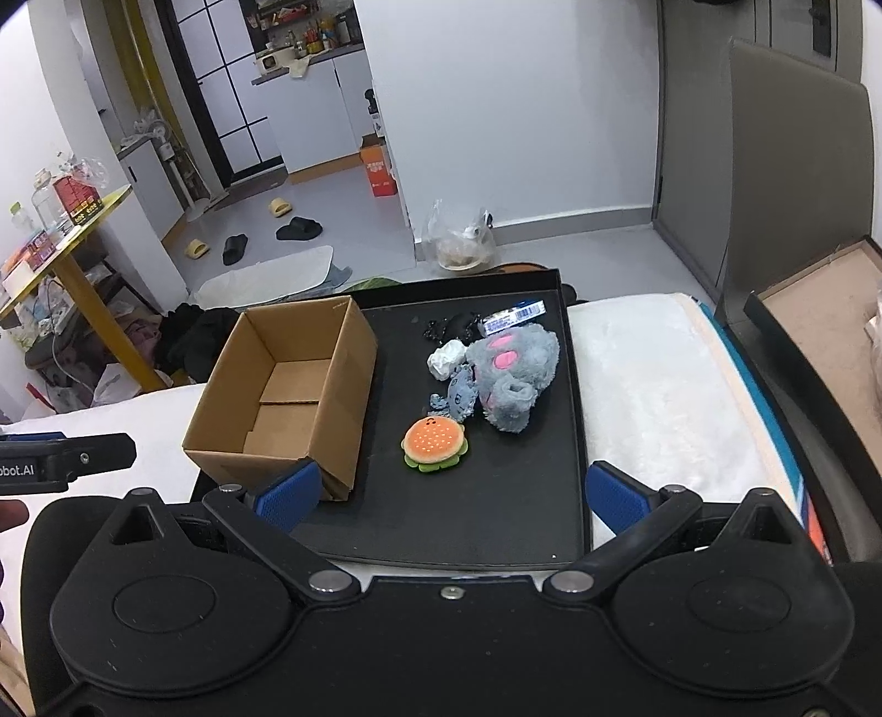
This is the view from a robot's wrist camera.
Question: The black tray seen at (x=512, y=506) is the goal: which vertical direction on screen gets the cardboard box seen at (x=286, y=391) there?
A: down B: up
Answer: A: down

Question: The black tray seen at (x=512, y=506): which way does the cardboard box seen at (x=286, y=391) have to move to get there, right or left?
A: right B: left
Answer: A: right

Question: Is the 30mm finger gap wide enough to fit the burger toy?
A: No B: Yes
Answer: A: No

